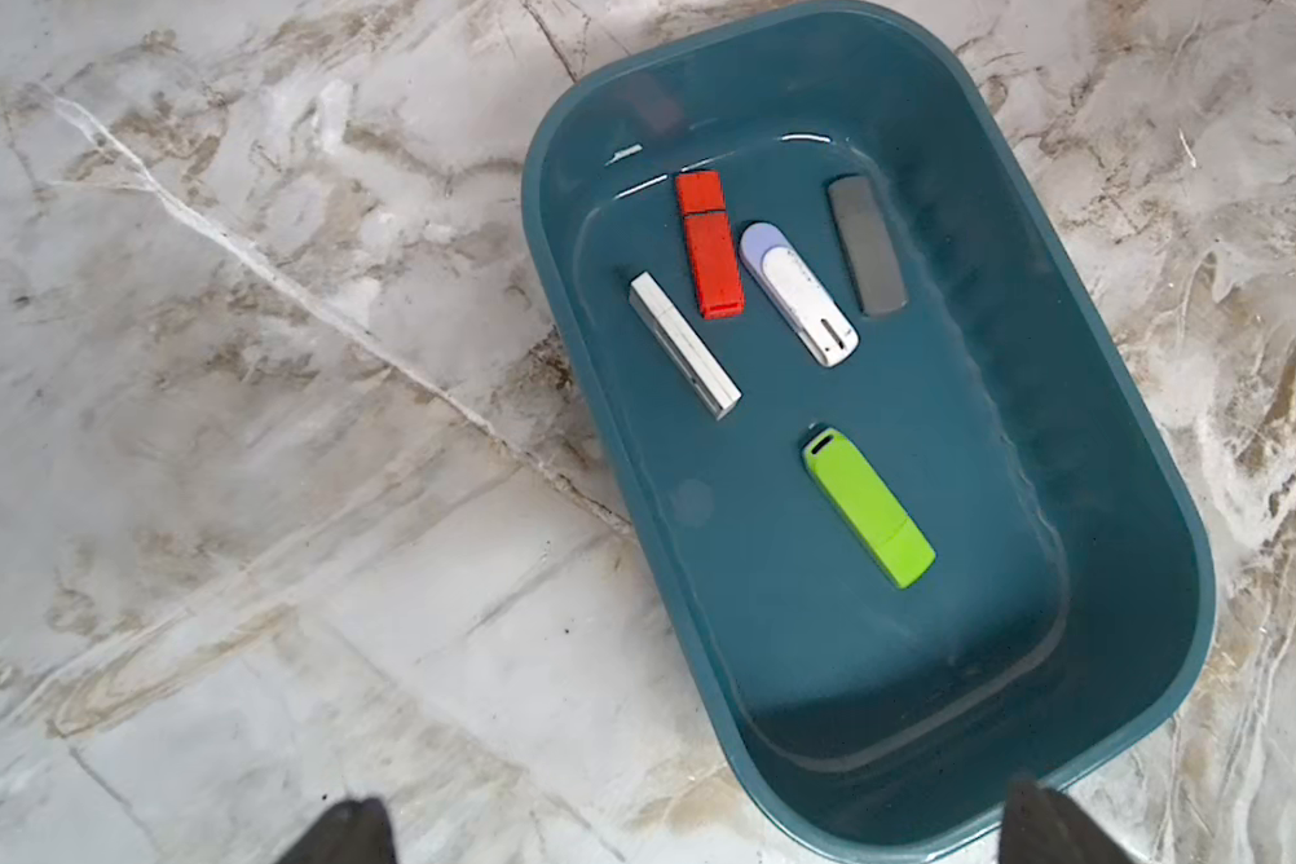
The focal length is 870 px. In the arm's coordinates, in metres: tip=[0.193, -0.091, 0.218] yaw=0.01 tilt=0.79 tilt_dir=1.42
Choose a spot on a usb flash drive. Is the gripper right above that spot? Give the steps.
Usb flash drive: pixel (797, 290)
Going straight down, the gripper lands at: (607, 694)
Offset right in the picture ≈ 0.066 m
Offset up in the picture ≈ 0.131 m
Picture right, in the arm's axes = (cos(yaw), sin(yaw)) = (cos(0.01), sin(0.01)) = (1.000, 0.010)
Picture up, in the arm's axes = (-sin(yaw), cos(yaw)) = (-0.010, 1.000)
Move = offset right × picture right + offset up × picture up = 0.066 × (1.000, 0.010) + 0.131 × (-0.010, 1.000) = (0.065, 0.132) m
Target = tip + move = (0.193, -0.091) + (0.065, 0.132) = (0.258, 0.041) m
Length of the move = √(0.065² + 0.132²) = 0.147 m
Lined up (within 0.02 m)? 0.147 ≥ 0.02, so no
